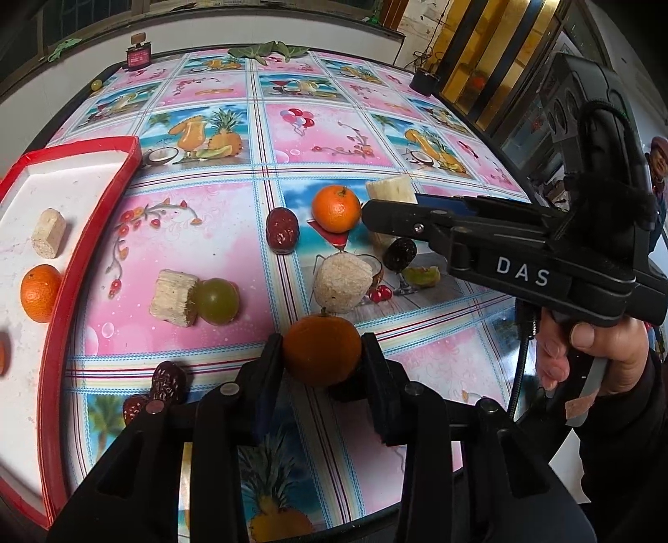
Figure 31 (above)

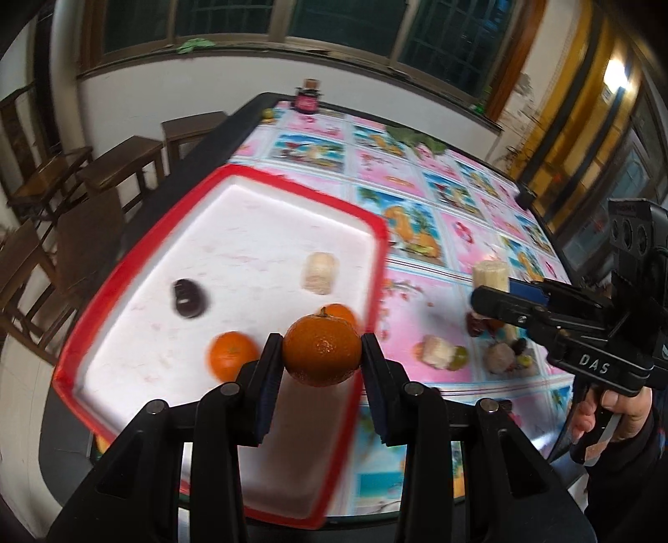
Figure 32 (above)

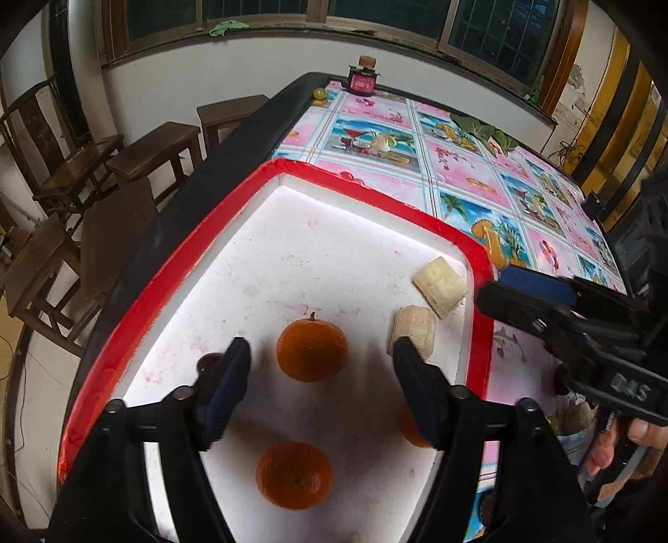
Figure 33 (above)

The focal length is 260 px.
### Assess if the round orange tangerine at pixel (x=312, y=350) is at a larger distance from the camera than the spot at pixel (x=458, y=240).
No.

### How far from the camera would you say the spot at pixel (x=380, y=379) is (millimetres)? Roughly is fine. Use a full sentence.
From the viewpoint of this photo, the spot at pixel (x=380, y=379) is 145 mm away.

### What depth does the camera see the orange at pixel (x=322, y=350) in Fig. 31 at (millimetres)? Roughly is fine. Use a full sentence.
The orange at pixel (x=322, y=350) in Fig. 31 appears at a camera distance of 103 mm.

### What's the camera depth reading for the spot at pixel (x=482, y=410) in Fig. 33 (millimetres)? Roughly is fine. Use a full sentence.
The spot at pixel (x=482, y=410) in Fig. 33 is at a depth of 61 mm.

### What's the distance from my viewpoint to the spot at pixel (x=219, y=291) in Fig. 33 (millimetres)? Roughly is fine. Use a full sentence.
The camera is separated from the spot at pixel (x=219, y=291) in Fig. 33 by 163 mm.

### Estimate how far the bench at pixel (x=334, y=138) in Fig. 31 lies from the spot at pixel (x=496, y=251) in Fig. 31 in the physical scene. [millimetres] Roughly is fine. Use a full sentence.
The estimated distance from the bench at pixel (x=334, y=138) in Fig. 31 to the spot at pixel (x=496, y=251) in Fig. 31 is 233 mm.

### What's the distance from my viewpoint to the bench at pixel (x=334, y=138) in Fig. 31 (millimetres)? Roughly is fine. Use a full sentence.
The camera depth at the bench at pixel (x=334, y=138) in Fig. 31 is 251 mm.

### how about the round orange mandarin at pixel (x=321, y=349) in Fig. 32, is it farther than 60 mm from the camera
Yes.

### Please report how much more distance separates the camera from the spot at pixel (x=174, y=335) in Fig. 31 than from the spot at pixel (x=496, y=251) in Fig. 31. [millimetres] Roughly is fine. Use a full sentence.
The extra depth of the spot at pixel (x=174, y=335) in Fig. 31 over the spot at pixel (x=496, y=251) in Fig. 31 is 54 mm.

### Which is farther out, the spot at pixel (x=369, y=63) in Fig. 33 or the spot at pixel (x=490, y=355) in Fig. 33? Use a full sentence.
Of the two, the spot at pixel (x=369, y=63) in Fig. 33 and the spot at pixel (x=490, y=355) in Fig. 33, the farther is the spot at pixel (x=369, y=63) in Fig. 33.

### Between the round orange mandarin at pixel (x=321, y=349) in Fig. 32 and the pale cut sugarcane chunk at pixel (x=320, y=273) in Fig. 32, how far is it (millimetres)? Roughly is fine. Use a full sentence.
A string stretched from the pale cut sugarcane chunk at pixel (x=320, y=273) in Fig. 32 to the round orange mandarin at pixel (x=321, y=349) in Fig. 32 would measure 119 mm.

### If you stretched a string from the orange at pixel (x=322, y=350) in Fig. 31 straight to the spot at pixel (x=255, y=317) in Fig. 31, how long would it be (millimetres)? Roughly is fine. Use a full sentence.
The orange at pixel (x=322, y=350) in Fig. 31 and the spot at pixel (x=255, y=317) in Fig. 31 sit about 54 mm from each other.

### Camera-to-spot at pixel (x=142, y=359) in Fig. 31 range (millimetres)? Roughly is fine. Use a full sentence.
As far as I can tell, the spot at pixel (x=142, y=359) in Fig. 31 is 111 mm from the camera.

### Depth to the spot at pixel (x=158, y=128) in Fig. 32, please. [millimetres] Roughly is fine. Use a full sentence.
The estimated depth of the spot at pixel (x=158, y=128) in Fig. 32 from the camera is 1158 mm.

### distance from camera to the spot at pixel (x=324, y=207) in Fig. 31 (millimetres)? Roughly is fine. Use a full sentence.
Seen from the camera, the spot at pixel (x=324, y=207) in Fig. 31 lies at a depth of 167 mm.

